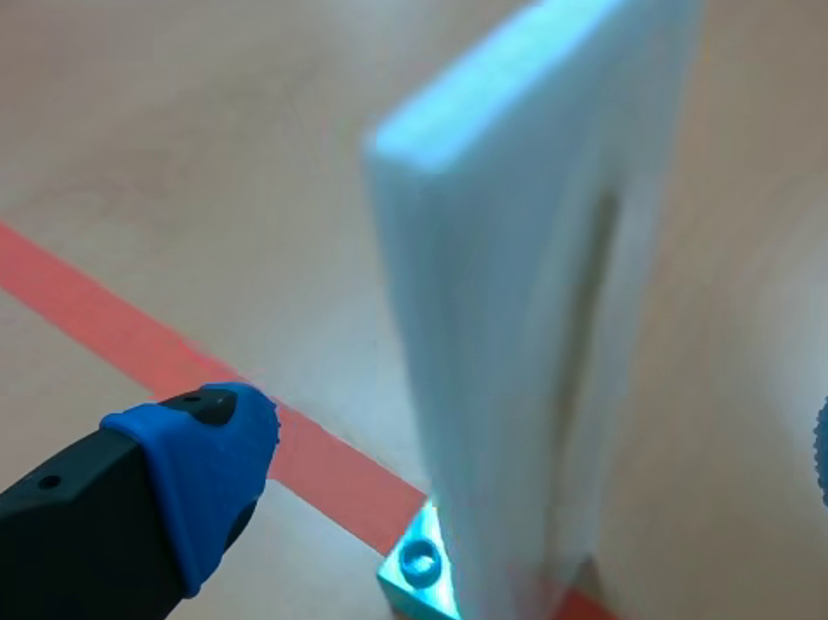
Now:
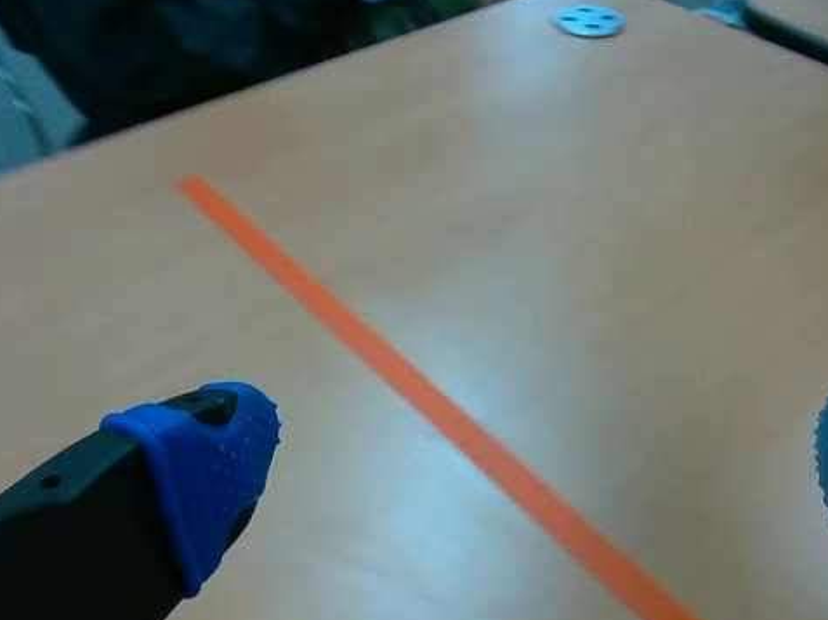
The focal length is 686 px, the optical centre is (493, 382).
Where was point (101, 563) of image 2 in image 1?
on the gripper
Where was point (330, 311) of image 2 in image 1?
[12, 263]
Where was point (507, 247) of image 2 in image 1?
[323, 106]
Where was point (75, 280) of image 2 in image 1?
out of view
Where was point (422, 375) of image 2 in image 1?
[188, 345]
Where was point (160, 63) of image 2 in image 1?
out of view
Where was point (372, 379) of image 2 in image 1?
[91, 371]
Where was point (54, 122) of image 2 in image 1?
out of view
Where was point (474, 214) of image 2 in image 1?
[264, 67]
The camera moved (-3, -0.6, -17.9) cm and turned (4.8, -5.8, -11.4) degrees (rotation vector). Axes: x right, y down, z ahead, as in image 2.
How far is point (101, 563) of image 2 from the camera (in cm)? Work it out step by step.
Same point in image 1: it moves with the camera, so can't triangulate
Depth by eye: about 7.8 cm
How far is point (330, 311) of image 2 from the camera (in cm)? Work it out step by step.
Same point in image 1: (12, 263)
Lens distortion: small
Corrected for the turn = (12, 263) rotated by (-4.8, 5.8, 11.4) degrees = (139, 248)
Shift in x = 139 - 330 = -191 px
Pixels from centre = 139 - 493 = -354 px
Depth = (focal length * move right - pixels from centre * move ahead) / shift = (686 * (-3) - (-354) * (-17.9)) / (-191) = (-2058 - 6336.6) / (-191) = -8394.6 / (-191) = 44.0 cm
